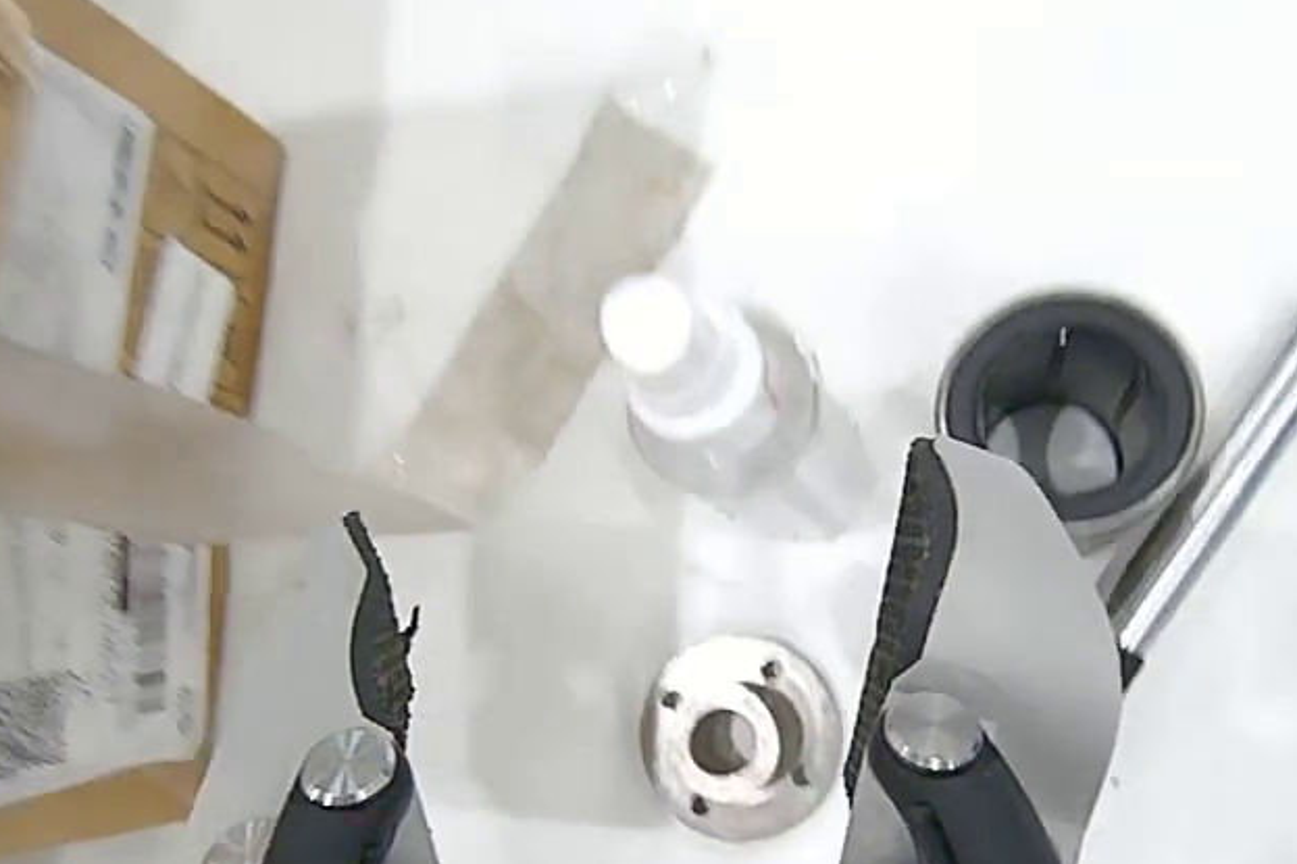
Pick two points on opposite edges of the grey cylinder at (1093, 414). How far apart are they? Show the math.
True size ≈ 5.2 cm
Endpoints: (983, 323), (1185, 490)
Apparent size = sqrt((1185 - 983)^2 + (490 - 323)^2) = 262 px
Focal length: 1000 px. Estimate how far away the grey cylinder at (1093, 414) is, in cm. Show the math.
Depth = focal length * true size / apparent size = 1000 * 5.2 / 262 = 19.8 cm
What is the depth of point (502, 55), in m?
0.33
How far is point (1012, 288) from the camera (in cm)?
27.2
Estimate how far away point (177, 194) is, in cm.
31.2
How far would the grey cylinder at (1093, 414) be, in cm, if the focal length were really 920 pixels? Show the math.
Depth = focal length * true size / apparent size = 920 * 5.2 / 262 = 18.3 cm
